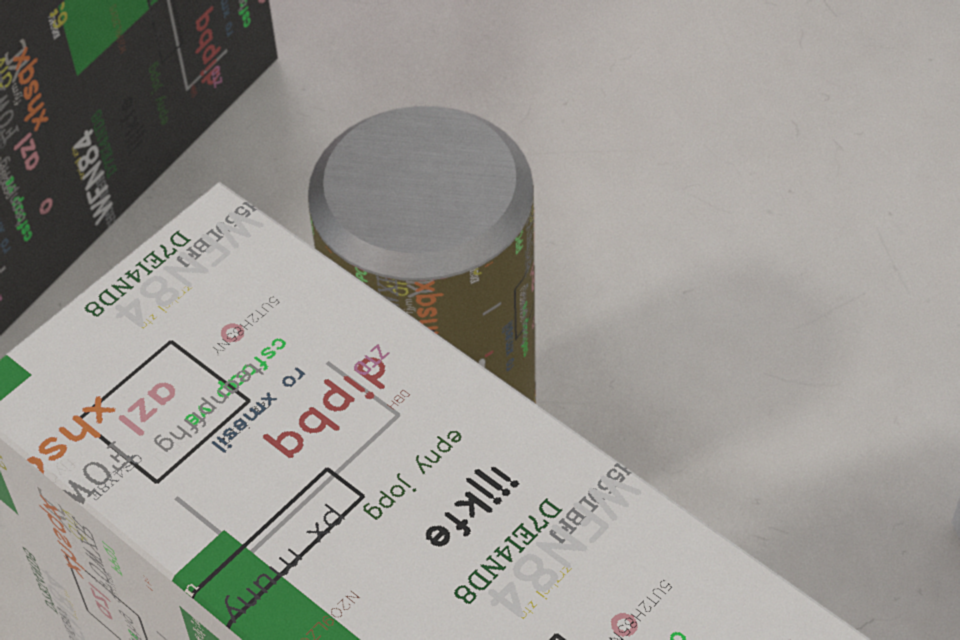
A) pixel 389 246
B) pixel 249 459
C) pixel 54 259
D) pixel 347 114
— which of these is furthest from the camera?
pixel 347 114

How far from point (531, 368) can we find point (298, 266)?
0.581 ft

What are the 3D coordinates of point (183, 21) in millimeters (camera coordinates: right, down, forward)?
(-91, -92, 612)

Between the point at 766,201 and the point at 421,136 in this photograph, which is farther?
the point at 766,201

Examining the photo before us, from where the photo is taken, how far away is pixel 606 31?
676 millimetres

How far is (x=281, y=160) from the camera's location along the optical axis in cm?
64.5

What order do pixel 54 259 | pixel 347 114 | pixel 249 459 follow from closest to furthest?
pixel 249 459 → pixel 54 259 → pixel 347 114

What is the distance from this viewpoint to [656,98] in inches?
25.85

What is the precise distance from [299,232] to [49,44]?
0.105m

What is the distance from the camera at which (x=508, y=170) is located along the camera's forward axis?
0.462 meters

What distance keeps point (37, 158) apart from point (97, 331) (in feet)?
0.852

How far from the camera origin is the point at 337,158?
466mm

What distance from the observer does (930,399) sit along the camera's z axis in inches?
22.91

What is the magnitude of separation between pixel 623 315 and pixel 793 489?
0.078m

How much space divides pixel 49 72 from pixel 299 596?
302 millimetres

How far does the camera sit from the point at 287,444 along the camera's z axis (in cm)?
31.8

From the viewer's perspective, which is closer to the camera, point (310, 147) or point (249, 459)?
point (249, 459)

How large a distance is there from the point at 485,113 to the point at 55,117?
14.7 cm

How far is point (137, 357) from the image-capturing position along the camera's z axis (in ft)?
1.081

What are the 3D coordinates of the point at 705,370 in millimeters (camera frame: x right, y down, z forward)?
(67, 15, 590)

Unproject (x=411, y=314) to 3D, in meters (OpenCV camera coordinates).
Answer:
(-0.016, -0.001, 0.460)

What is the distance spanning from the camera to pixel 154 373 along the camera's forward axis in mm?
327

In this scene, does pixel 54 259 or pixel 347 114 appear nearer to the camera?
pixel 54 259
